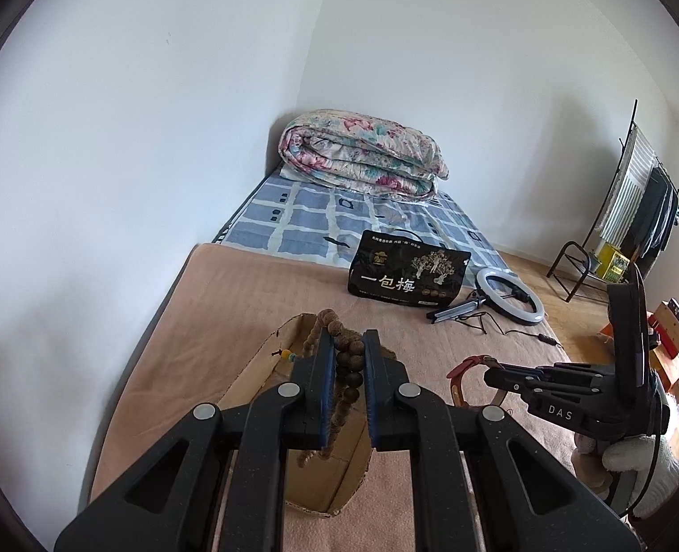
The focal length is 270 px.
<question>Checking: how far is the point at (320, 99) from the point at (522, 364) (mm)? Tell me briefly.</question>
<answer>About 1532 mm apart.</answer>
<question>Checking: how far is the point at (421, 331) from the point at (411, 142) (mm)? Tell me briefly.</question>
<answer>About 833 mm apart.</answer>
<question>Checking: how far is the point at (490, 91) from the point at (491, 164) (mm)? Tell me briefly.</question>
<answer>About 499 mm apart.</answer>
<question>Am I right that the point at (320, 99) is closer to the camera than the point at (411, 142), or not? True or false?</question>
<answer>False</answer>
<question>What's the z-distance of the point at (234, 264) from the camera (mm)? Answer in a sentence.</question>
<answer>It's about 556 mm away.</answer>
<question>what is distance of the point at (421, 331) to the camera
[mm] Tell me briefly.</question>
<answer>Looks like 535 mm.</answer>
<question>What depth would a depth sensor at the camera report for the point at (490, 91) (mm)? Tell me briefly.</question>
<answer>Estimated at 1211 mm.</answer>
